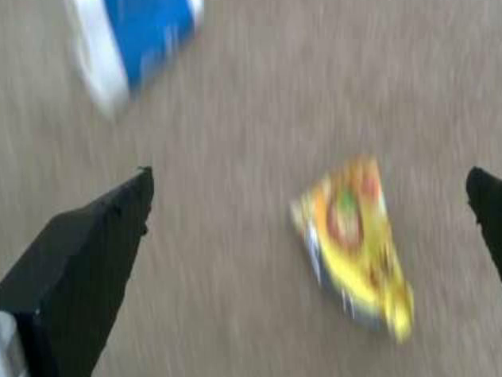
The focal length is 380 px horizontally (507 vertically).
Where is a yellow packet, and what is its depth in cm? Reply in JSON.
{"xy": [340, 218], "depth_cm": 29.9}
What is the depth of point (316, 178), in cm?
33.5
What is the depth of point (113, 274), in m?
0.10
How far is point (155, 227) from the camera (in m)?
0.32
